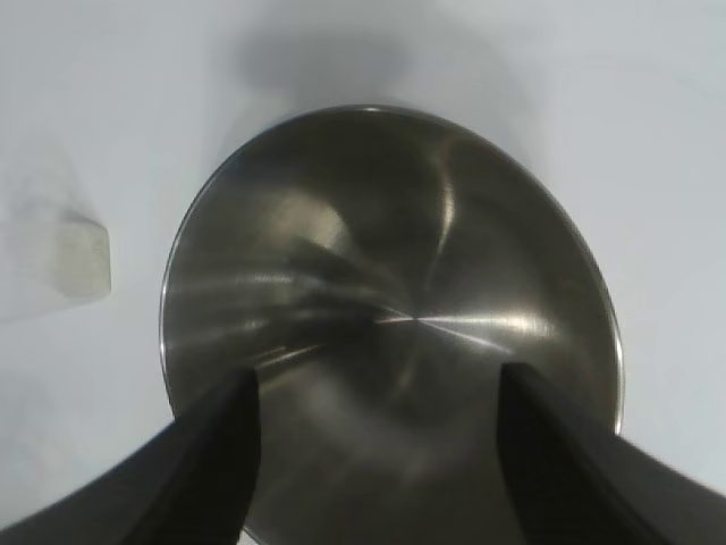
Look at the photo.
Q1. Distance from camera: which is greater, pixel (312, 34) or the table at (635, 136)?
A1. pixel (312, 34)

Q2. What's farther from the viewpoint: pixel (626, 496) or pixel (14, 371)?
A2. pixel (14, 371)

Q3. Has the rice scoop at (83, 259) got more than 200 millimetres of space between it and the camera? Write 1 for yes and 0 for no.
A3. 1

